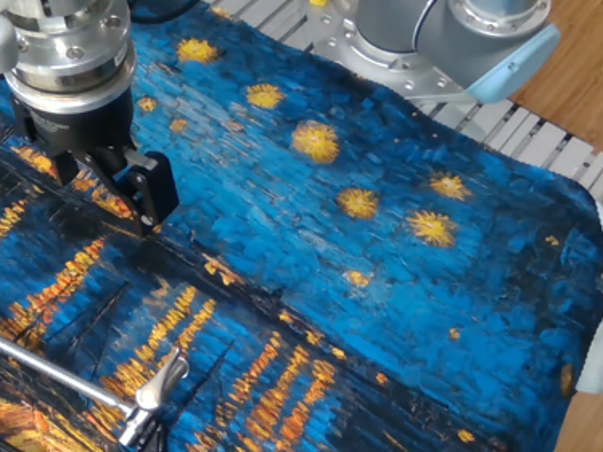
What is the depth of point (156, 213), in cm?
56.9
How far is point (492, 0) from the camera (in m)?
0.798
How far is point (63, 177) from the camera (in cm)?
64.8
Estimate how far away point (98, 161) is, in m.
0.561
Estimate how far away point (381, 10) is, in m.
0.945
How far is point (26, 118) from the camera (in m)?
0.592
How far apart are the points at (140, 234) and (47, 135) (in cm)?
12.6
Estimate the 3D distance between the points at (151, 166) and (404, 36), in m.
0.534
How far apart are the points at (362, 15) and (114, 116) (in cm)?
57.6
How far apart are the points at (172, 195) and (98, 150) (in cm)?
6.5
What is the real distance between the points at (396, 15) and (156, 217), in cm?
52.2
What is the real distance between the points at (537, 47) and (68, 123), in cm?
58.3
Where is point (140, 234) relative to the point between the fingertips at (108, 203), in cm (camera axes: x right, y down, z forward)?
3.2, 2.8, -2.7
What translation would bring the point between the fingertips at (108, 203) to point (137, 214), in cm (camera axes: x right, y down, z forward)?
3.4, 1.4, -5.7
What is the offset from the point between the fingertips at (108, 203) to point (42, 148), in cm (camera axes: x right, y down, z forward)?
-4.9, -4.3, -3.0
